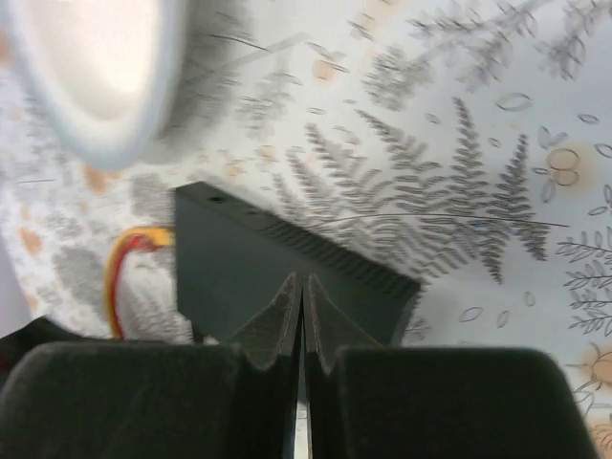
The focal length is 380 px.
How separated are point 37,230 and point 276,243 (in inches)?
17.44

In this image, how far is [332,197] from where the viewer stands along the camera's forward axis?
0.638ft

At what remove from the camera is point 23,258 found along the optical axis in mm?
563

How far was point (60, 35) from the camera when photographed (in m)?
0.257

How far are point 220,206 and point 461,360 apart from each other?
200mm

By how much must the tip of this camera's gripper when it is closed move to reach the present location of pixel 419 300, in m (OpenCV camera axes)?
(0.057, 0.014, 0.034)

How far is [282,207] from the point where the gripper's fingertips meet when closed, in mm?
77

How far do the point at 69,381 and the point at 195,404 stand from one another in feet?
0.038

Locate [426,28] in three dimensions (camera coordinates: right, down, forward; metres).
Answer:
(0.046, -0.079, 0.143)

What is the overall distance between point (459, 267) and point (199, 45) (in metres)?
0.185

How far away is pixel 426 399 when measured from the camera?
3.1 centimetres

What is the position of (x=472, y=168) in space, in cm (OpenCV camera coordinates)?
(6.7, -2.6, 15.0)

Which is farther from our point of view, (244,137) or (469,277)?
(244,137)

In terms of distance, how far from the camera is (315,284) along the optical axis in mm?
130

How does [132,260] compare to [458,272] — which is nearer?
[458,272]

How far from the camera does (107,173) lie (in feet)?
1.069

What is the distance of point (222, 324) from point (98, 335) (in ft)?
1.035

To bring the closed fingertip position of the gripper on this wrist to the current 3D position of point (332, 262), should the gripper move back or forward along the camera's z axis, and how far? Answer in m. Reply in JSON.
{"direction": "forward", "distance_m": 0.035}

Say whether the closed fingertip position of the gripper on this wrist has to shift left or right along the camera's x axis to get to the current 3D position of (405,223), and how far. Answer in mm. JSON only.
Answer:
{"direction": "right", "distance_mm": 48}

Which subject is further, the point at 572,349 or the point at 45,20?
the point at 45,20

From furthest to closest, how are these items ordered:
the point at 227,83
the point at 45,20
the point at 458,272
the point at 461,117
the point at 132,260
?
the point at 132,260 → the point at 45,20 → the point at 227,83 → the point at 458,272 → the point at 461,117

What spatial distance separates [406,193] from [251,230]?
0.083 metres

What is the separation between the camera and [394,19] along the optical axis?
14.9 centimetres

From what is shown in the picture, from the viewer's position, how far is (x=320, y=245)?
197 mm

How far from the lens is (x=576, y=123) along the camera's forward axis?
12.6 centimetres

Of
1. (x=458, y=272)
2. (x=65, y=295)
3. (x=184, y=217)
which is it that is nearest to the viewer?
(x=458, y=272)

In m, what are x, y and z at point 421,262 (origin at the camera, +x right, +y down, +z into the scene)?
(0.054, 0.014, 0.177)
